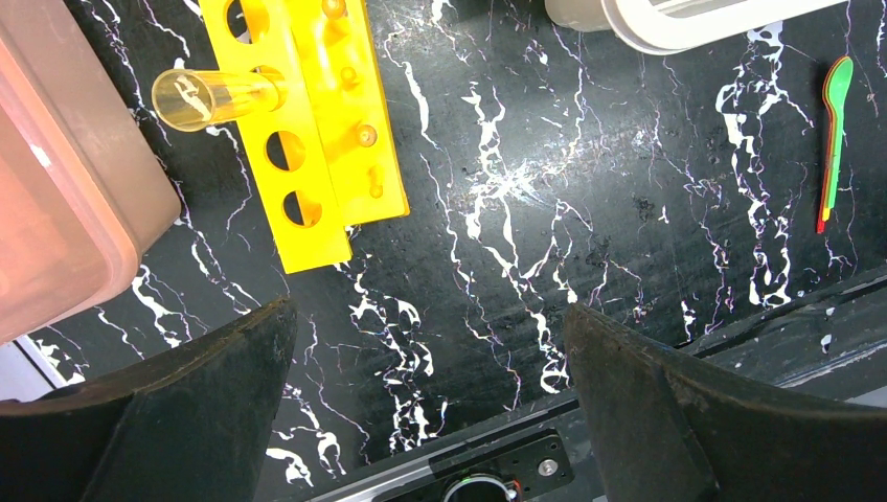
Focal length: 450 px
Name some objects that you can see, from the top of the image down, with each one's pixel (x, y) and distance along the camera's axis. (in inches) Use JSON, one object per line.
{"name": "green plastic spoon", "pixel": [838, 82], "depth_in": 13.4}
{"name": "yellow plastic test tube", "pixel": [187, 100], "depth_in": 5.4}
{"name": "yellow test tube rack", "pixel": [318, 141], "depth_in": 9.3}
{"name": "pink plastic container", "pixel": [83, 194], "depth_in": 8.1}

